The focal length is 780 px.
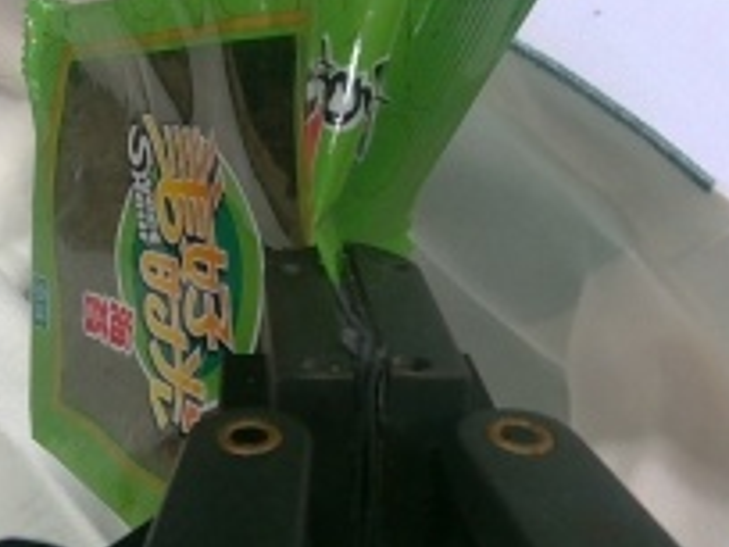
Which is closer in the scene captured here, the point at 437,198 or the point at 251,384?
the point at 251,384

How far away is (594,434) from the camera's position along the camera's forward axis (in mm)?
221

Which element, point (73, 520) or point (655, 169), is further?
point (73, 520)

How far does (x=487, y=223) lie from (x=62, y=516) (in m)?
0.15

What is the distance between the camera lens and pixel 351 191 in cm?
10.3

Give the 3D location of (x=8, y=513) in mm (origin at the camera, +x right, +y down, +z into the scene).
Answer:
(-105, 71, 219)

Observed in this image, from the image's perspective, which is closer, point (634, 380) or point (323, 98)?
point (323, 98)

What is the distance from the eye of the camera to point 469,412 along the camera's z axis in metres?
0.08

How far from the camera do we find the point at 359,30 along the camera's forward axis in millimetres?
91

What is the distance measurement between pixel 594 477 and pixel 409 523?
0.068 feet

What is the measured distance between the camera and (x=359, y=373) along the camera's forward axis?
0.261ft

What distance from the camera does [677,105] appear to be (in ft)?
0.97

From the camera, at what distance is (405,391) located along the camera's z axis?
7.7 cm

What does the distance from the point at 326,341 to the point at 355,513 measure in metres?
0.02

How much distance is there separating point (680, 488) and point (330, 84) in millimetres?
144

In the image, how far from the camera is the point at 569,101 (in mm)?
157

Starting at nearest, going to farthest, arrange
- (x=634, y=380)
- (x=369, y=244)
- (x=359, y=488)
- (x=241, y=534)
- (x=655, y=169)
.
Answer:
(x=241, y=534) → (x=359, y=488) → (x=369, y=244) → (x=655, y=169) → (x=634, y=380)

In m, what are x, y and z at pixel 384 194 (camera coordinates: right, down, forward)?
(0.002, -0.011, 0.105)

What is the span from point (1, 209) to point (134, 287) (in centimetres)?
11.4

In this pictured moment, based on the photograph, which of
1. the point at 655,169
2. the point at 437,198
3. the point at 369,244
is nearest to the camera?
the point at 369,244

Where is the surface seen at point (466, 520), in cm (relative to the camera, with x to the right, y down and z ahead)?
(0.9, 2.2, 7.0)

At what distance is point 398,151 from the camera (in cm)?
10.1

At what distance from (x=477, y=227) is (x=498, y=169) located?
0.067 feet
